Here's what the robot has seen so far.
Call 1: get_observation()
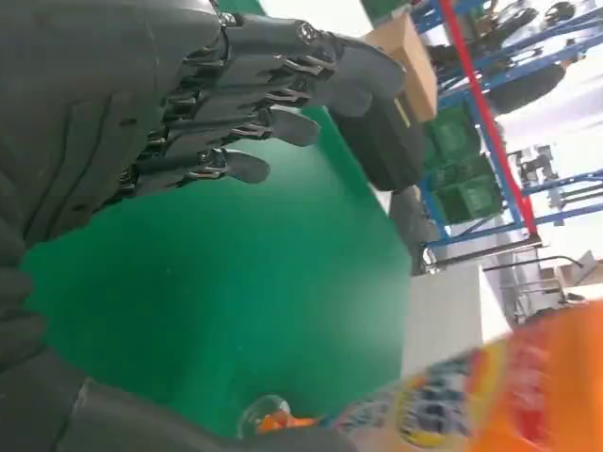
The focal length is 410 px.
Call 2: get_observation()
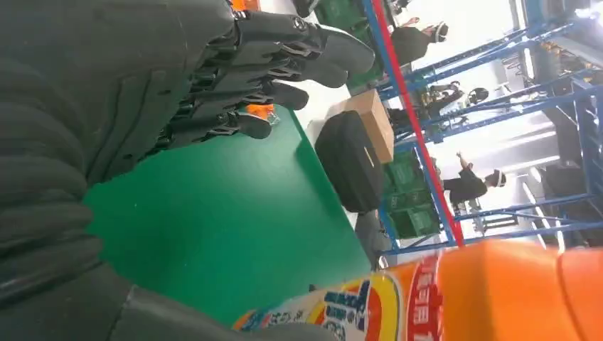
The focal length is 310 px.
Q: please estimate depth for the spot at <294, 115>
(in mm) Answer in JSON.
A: {"result_mm": 618}
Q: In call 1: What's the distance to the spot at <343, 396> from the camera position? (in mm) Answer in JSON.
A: {"result_mm": 494}
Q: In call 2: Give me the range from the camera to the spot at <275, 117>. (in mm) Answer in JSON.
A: {"result_mm": 562}
